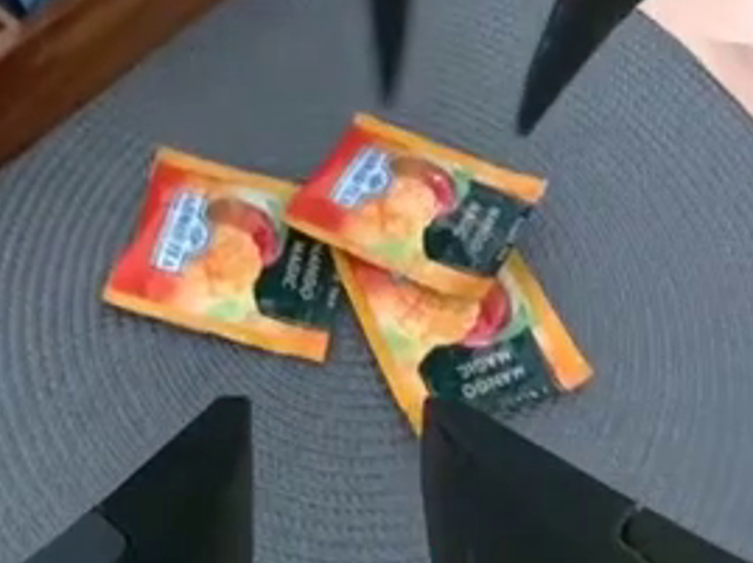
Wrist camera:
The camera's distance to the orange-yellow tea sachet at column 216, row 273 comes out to 31 cm.
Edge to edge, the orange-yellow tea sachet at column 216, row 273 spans 7 cm.
